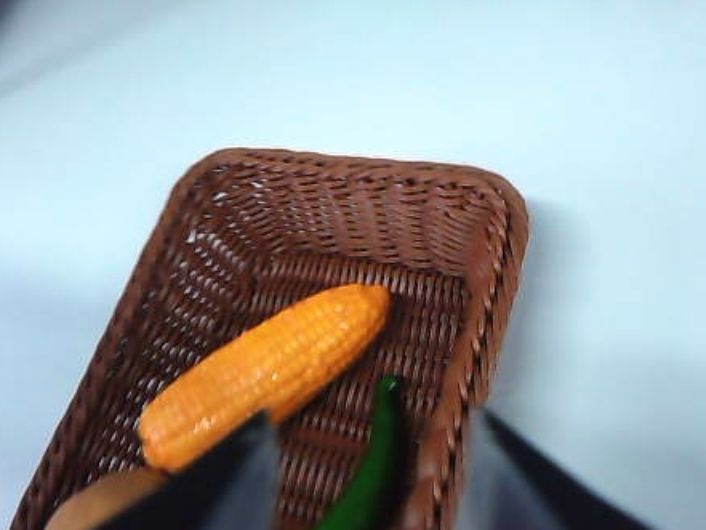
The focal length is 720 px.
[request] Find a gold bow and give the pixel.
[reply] not visible
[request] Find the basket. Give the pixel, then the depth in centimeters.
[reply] (330, 212), 38 cm
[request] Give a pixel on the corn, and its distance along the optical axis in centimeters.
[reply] (268, 370), 33 cm
